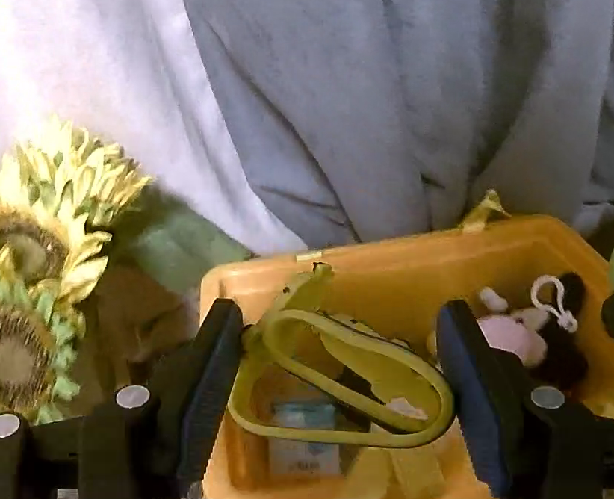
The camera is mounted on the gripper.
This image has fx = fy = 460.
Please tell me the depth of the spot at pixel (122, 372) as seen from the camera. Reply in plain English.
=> From where the picture was taken, the spot at pixel (122, 372) is about 11.9in away.
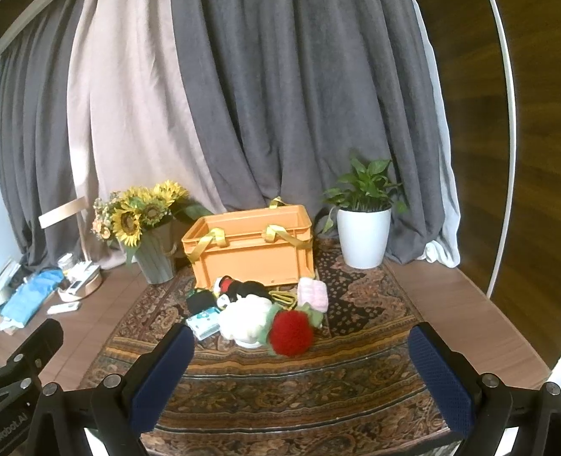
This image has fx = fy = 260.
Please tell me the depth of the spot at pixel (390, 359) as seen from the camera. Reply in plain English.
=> From where the picture was taken, the spot at pixel (390, 359) is about 13.8in away.
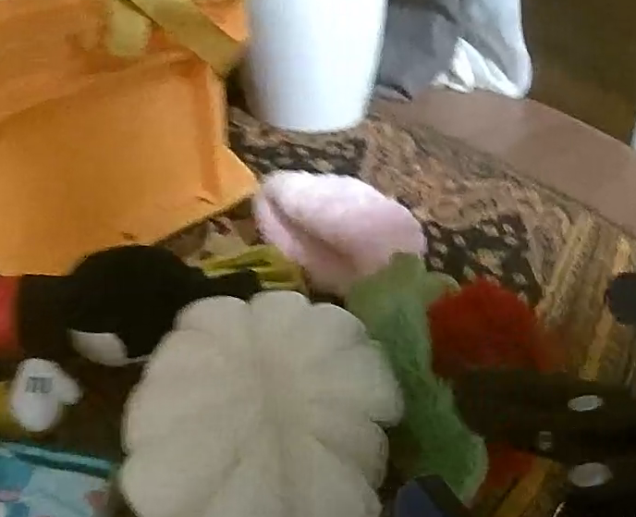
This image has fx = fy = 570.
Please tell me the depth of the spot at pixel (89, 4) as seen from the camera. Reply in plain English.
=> From where the picture was taken, the spot at pixel (89, 4) is about 14.9in away.
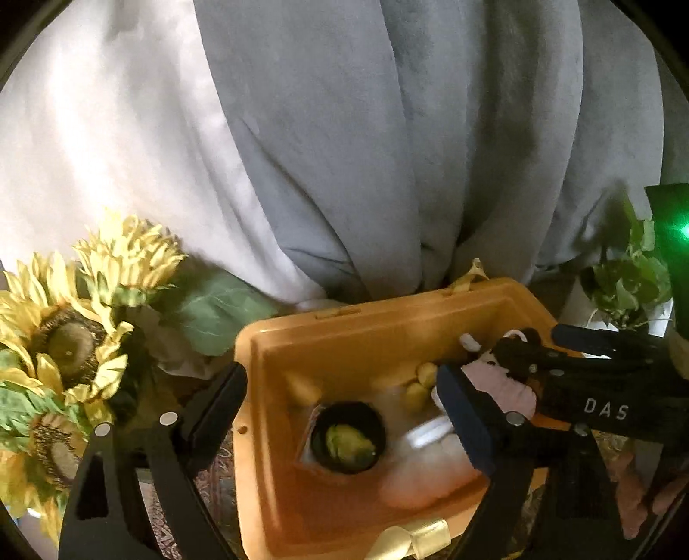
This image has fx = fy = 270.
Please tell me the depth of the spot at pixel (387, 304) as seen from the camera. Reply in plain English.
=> From where the picture was taken, the spot at pixel (387, 304) is about 9.1in away.
